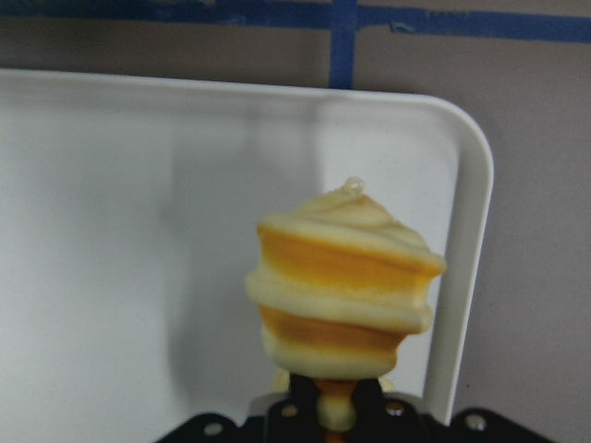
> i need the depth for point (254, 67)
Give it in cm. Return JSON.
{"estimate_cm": 17.8}
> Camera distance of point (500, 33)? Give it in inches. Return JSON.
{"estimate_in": 6.8}
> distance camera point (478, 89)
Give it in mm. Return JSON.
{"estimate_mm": 179}
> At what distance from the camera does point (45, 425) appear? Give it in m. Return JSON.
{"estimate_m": 0.224}
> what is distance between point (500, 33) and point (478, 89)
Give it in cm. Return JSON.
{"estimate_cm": 2.3}
